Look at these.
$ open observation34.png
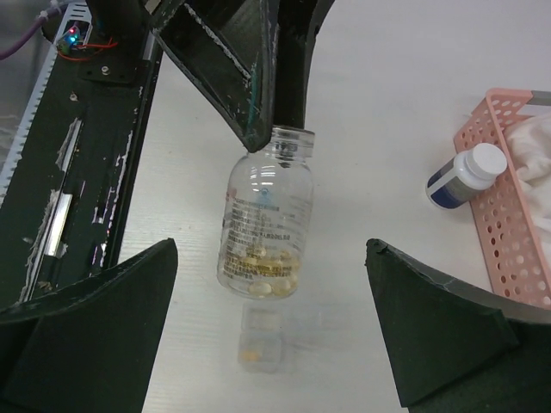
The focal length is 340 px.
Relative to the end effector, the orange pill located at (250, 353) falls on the left.
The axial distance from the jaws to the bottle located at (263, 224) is 22 millimeters.
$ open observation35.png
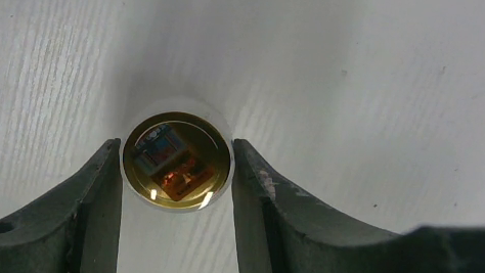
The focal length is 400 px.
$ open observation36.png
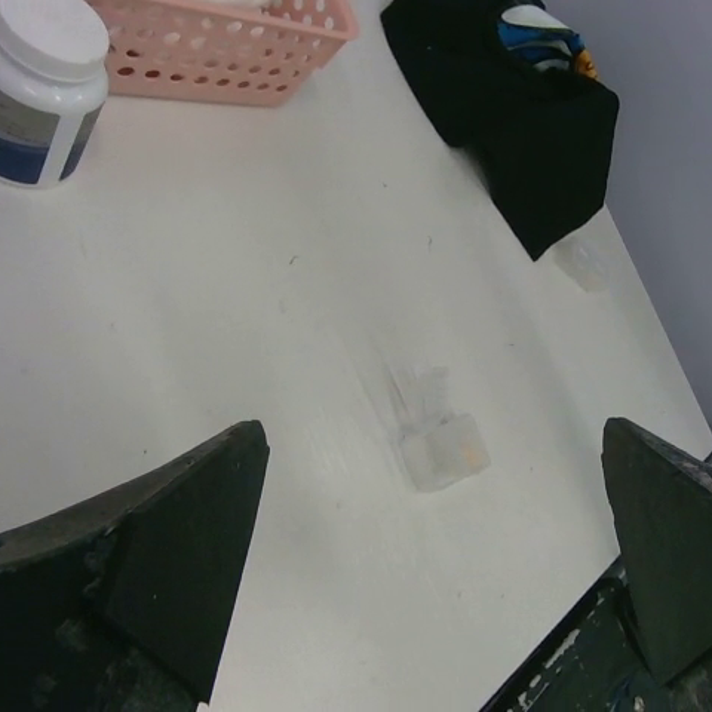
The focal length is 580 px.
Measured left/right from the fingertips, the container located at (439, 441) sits 3 millimeters right.
